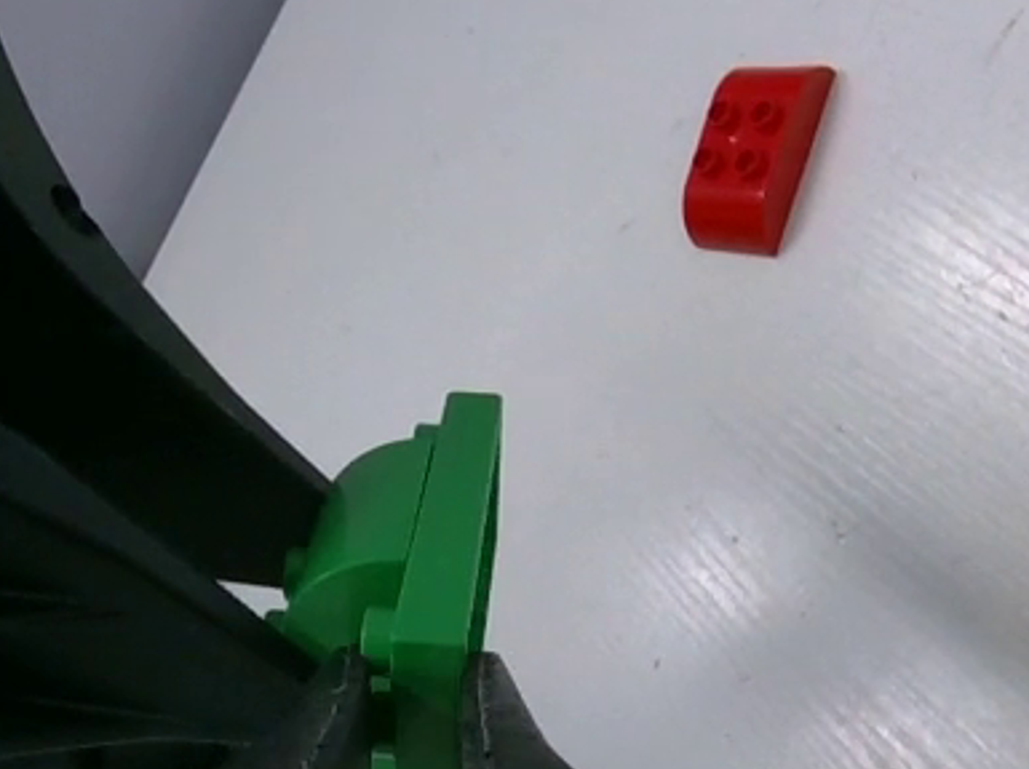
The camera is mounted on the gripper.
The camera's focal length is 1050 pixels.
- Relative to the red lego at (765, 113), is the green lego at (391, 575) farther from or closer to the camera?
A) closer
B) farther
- A) closer
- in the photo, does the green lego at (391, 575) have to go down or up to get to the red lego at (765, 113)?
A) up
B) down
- A) up
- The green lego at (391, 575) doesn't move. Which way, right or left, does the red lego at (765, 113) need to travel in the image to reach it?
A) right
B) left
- B) left
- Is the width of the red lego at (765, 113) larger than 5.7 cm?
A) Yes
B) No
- B) No
